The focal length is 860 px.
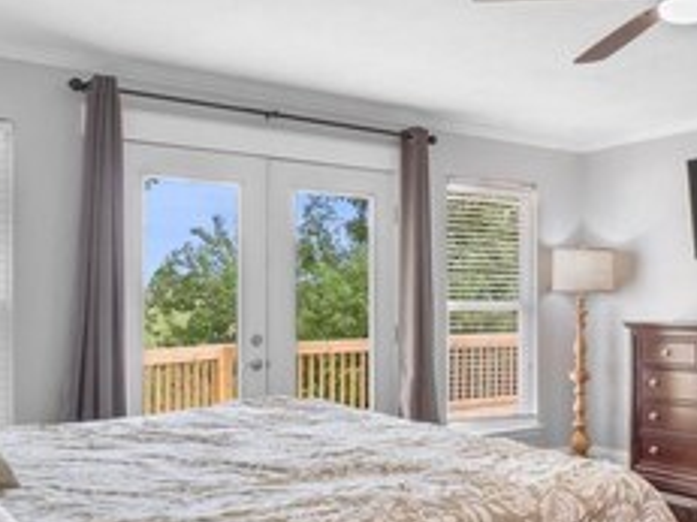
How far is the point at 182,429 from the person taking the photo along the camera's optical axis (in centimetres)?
299

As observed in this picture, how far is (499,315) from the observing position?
19.7 feet

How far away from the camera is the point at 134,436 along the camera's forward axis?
293 centimetres

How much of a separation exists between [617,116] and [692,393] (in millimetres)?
1837

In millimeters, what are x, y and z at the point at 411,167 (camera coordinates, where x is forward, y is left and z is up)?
(5391, -426, 571)

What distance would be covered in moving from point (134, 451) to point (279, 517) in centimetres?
105

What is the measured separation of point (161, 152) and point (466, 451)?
299 cm

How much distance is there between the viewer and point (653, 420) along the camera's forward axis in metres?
5.07

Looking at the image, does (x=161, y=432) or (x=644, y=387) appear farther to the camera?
(x=644, y=387)

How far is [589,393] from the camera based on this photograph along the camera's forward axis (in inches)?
242

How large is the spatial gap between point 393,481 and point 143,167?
3.16 meters

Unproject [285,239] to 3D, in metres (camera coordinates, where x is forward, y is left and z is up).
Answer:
(5.13, 0.32, 0.11)

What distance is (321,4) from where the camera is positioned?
12.0 feet

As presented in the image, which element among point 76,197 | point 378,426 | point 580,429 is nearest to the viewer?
point 378,426

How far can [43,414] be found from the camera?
447 centimetres

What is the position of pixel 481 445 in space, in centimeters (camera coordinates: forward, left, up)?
(244, -39, -53)

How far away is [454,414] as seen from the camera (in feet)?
18.9

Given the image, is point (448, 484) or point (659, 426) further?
point (659, 426)

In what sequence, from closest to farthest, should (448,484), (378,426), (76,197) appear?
(448,484)
(378,426)
(76,197)

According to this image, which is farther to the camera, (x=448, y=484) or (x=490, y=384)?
(x=490, y=384)

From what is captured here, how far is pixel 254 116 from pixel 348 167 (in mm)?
627

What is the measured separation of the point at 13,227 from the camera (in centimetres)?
446

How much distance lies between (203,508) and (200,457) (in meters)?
0.65
